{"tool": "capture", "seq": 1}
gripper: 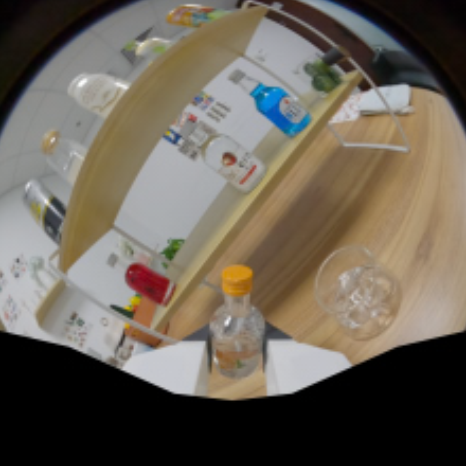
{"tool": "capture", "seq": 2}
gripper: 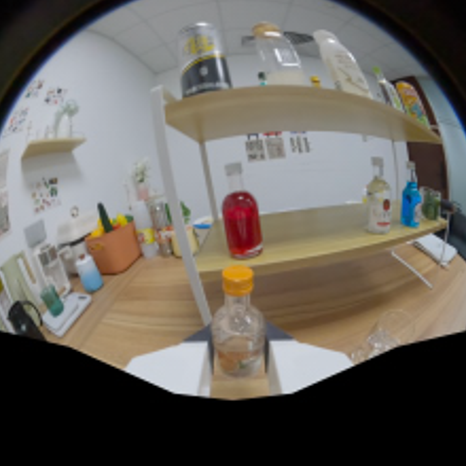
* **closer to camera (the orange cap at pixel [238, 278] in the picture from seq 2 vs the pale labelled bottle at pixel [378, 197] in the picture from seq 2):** The orange cap.
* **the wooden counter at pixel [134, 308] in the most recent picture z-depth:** 37.3 cm.
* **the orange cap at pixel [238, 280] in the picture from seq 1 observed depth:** 8.5 cm.
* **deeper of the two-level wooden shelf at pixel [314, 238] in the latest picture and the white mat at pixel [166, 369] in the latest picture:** The two-level wooden shelf.
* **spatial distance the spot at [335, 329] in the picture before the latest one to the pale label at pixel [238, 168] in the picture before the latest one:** 21.3 cm.
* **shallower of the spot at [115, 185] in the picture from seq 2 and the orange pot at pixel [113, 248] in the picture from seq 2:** The orange pot at pixel [113, 248] in the picture from seq 2.
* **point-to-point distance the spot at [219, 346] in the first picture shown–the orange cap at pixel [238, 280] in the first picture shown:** 4.6 cm.
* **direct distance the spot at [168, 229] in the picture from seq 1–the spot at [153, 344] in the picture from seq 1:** 157.9 cm.
